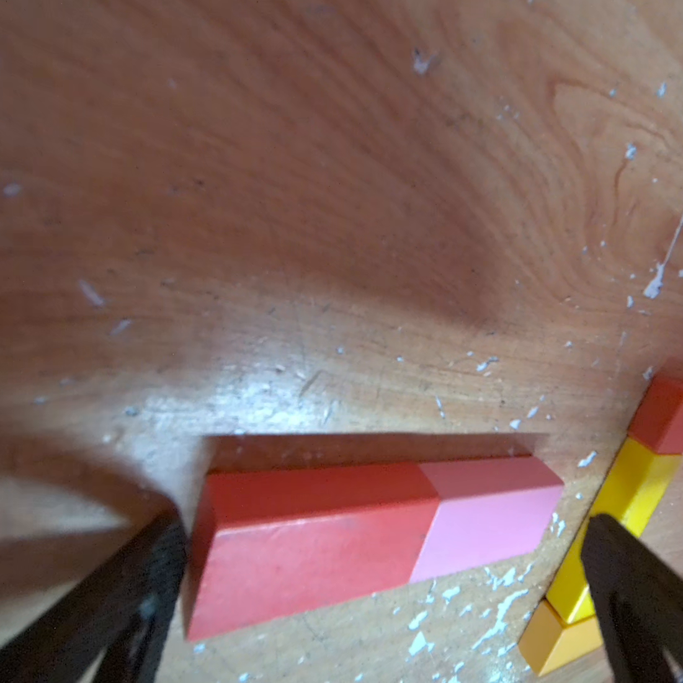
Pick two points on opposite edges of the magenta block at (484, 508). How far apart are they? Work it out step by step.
True span ≈ 3.2 cm
Endpoints: (482, 460), (488, 563)
Span in the image = √((488 − 482)² + (563 − 460)²) = 103 px
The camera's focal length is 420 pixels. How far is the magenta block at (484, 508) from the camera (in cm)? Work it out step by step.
Distance = focal length × true span ÷ span in the image = 420 × 3.2 ÷ 103 = 13.0 cm
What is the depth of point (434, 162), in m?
0.095
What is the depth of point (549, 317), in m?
0.135
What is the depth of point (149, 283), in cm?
7.4
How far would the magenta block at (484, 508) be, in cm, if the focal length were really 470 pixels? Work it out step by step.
Distance = focal length × true span ÷ span in the image = 470 × 3.2 ÷ 103 = 14.6 cm
